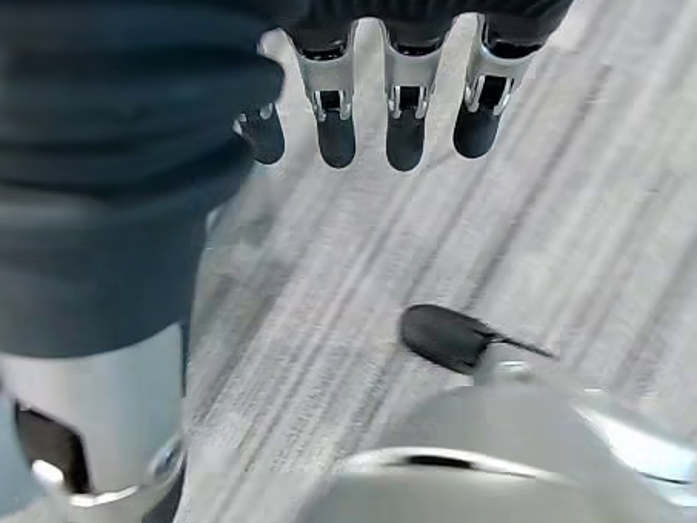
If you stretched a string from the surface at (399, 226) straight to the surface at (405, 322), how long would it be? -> 11.9 cm
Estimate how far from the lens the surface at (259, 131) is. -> 16.0 cm
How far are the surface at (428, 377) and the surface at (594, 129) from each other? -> 36.1 cm
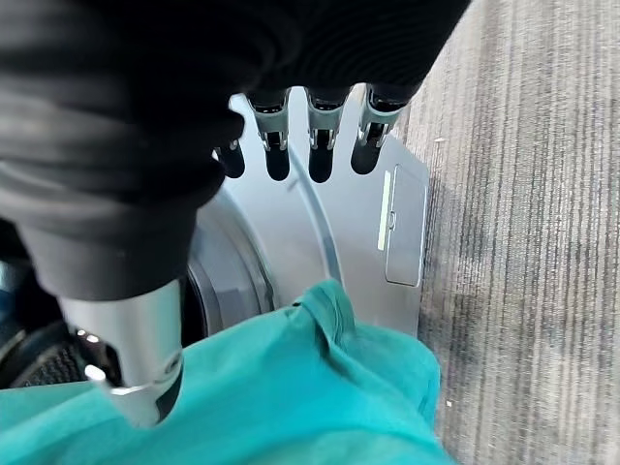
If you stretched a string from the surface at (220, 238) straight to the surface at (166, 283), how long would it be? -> 14.9 cm
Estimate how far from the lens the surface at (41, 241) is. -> 5.5 cm
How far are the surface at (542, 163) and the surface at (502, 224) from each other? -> 7.9 cm
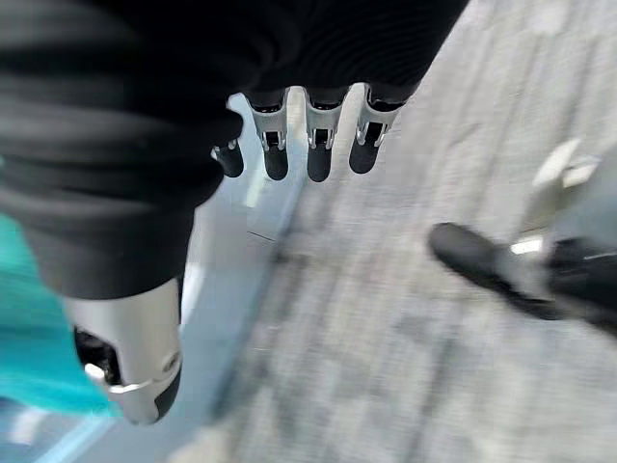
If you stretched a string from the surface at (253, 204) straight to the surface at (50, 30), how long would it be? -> 36.9 cm
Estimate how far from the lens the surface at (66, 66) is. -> 3.9 cm
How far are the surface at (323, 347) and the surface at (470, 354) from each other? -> 20.7 cm
